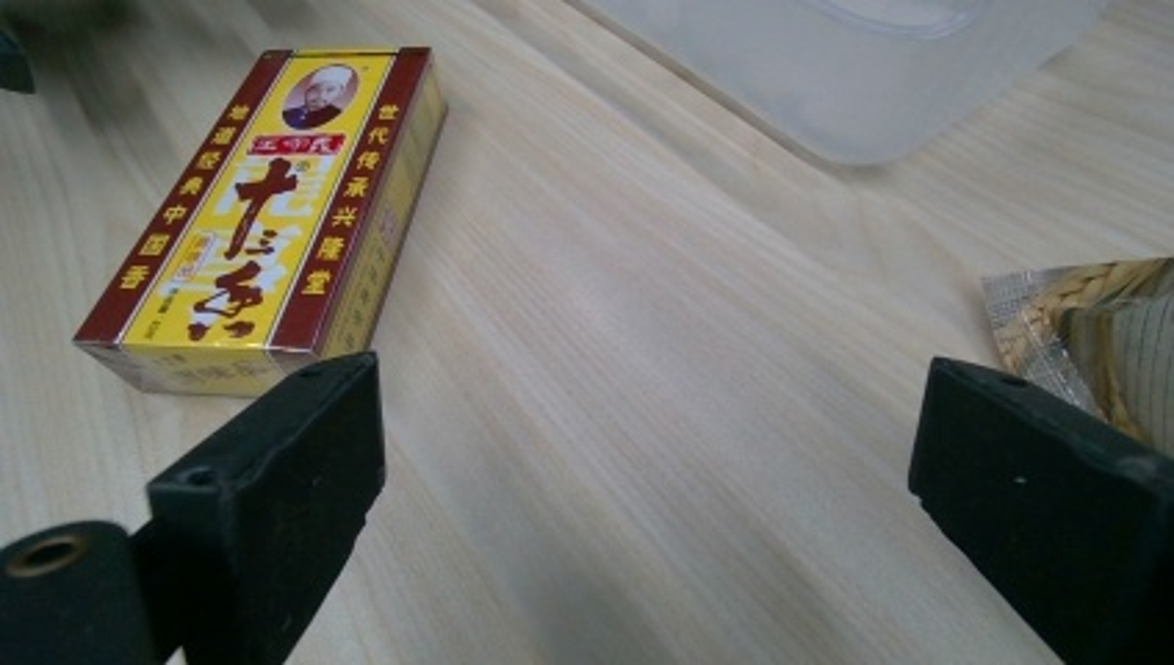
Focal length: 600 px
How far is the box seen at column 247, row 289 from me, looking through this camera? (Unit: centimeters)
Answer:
14.3 centimeters
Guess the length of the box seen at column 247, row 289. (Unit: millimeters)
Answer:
125 millimeters
